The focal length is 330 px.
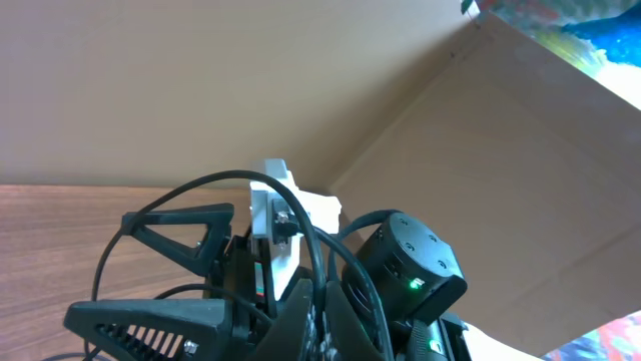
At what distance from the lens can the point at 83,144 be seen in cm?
57.3

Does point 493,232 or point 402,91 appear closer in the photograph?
point 493,232

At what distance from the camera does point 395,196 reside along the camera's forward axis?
1.117 metres

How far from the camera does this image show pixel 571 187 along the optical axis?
0.822 m

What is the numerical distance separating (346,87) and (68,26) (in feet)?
1.911

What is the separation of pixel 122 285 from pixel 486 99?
3.298 feet

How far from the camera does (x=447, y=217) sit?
1.009 metres

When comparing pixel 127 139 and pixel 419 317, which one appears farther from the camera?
pixel 127 139

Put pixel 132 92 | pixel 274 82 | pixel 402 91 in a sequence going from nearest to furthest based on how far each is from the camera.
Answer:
pixel 132 92, pixel 274 82, pixel 402 91

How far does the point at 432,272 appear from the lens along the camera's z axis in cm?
20.0

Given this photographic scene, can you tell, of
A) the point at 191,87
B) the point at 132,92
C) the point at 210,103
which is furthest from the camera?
the point at 210,103

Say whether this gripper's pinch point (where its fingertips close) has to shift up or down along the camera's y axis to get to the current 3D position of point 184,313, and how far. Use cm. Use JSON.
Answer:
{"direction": "down", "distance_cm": 3.3}

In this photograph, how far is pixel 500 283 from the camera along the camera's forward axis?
910 mm

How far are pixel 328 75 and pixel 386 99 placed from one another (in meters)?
0.290

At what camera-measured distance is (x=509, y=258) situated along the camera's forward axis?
2.954ft

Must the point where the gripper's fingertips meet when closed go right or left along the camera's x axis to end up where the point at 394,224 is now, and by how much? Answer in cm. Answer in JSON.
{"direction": "right", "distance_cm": 5.0}

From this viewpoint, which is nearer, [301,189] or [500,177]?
[500,177]

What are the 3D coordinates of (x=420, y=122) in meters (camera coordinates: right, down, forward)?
(0.327, -0.194, 1.071)

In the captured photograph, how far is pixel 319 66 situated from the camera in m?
0.735

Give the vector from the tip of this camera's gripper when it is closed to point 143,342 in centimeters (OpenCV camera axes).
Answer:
(-9.6, 5.4, 8.0)

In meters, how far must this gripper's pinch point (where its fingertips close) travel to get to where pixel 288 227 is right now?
0.101

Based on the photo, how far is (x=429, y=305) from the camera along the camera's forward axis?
0.225 meters

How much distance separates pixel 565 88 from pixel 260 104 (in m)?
0.774

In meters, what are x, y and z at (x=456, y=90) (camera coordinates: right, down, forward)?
(0.418, -0.281, 1.001)

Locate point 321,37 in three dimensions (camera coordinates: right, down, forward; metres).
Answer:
(0.000, -0.299, 0.672)

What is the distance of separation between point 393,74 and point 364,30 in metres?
0.221

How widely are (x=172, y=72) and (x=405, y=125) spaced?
768mm
